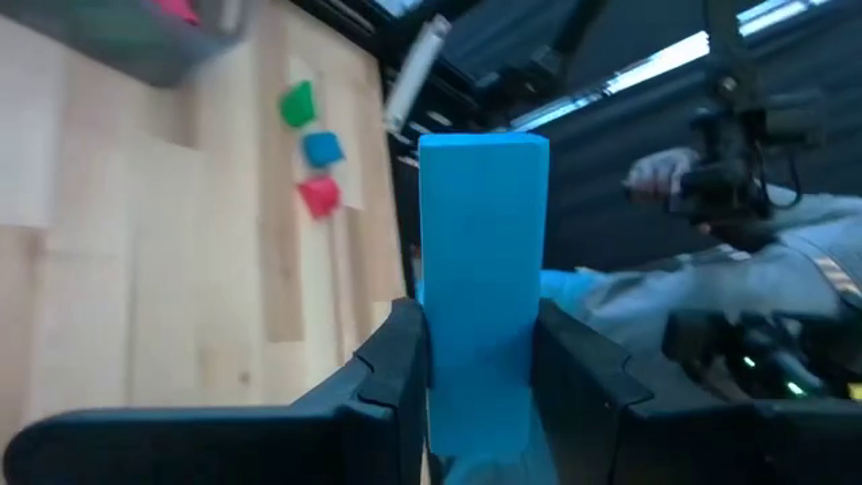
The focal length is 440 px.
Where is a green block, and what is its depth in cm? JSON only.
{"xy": [298, 101], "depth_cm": 40.8}
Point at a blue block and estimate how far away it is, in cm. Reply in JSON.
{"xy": [482, 174], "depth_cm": 8.4}
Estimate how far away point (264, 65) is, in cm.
41.8
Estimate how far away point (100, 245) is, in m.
0.27
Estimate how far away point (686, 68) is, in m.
1.66
